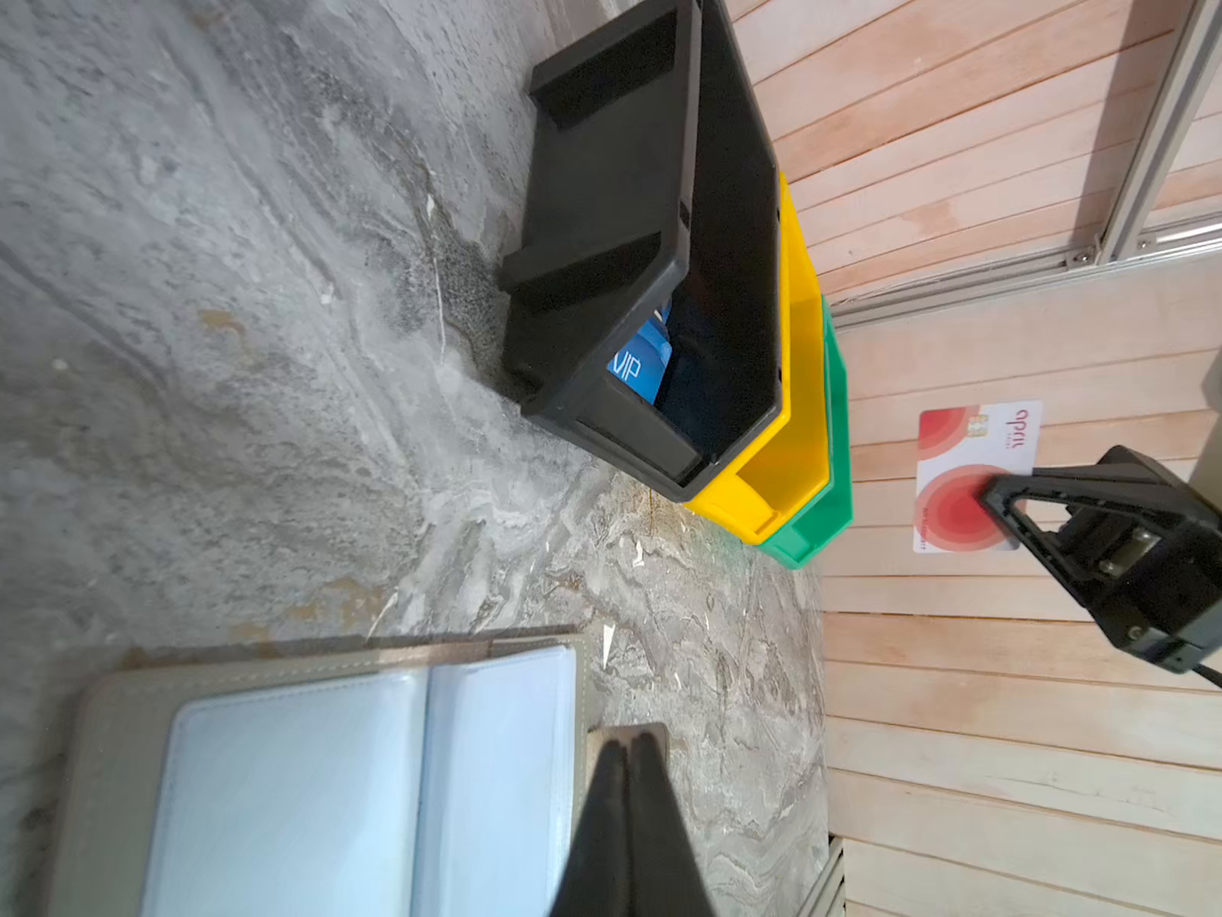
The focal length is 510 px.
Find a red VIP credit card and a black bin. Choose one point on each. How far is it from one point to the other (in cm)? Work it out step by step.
Red VIP credit card: at (981, 441), depth ≈ 26.8 cm
Black bin: at (654, 179), depth ≈ 16.8 cm
Offset in the image plane ≈ 19.1 cm
Depth offset = 26.8 - 16.8 = 10.0 cm
Straight-line distance = √(offset in the image plane² + depth offset²) = √(19.1² + 10.0²) = 21.6 cm
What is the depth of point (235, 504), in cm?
12.0
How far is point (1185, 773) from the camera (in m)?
0.56
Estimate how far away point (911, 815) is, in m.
0.67
